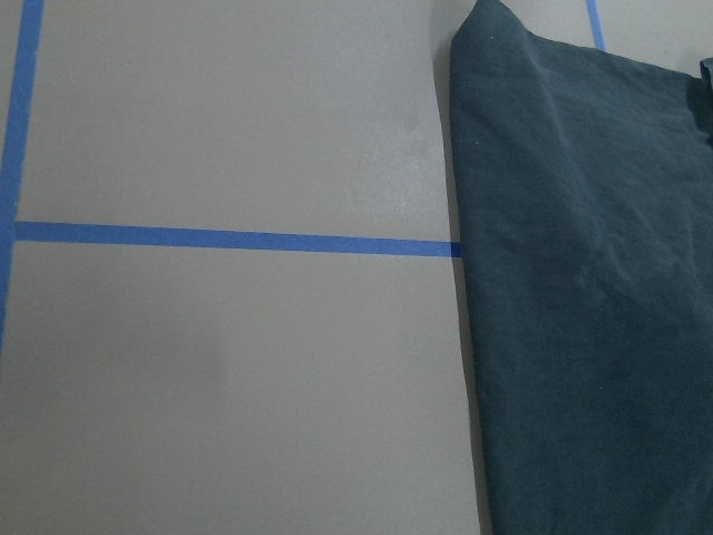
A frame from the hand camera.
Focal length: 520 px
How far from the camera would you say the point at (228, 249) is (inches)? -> 11.1in
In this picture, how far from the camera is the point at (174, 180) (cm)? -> 28.2cm
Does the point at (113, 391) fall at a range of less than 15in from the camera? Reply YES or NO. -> YES
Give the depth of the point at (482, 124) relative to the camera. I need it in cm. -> 34.6cm
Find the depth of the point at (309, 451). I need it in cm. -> 26.8cm
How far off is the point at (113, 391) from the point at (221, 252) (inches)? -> 3.4in
